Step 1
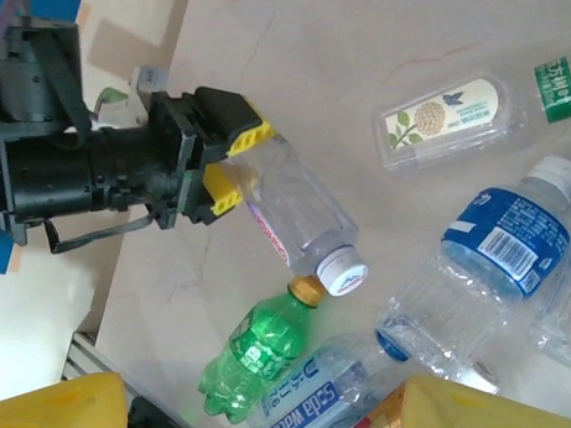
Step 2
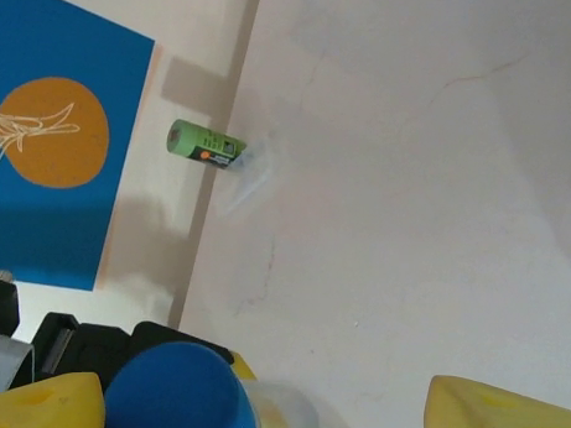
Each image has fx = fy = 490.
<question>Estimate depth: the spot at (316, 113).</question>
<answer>about 61.6 centimetres</answer>
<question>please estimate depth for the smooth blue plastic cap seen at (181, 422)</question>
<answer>about 9.4 centimetres</answer>
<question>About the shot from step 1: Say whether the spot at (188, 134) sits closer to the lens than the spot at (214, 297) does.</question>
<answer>yes</answer>
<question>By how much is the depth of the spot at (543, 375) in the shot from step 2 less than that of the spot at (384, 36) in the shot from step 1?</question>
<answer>12.7 centimetres</answer>
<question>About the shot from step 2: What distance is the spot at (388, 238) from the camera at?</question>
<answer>about 48.2 centimetres</answer>
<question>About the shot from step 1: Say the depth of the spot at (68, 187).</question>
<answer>about 30.0 centimetres</answer>
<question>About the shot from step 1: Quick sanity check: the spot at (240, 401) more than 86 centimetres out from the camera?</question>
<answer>no</answer>
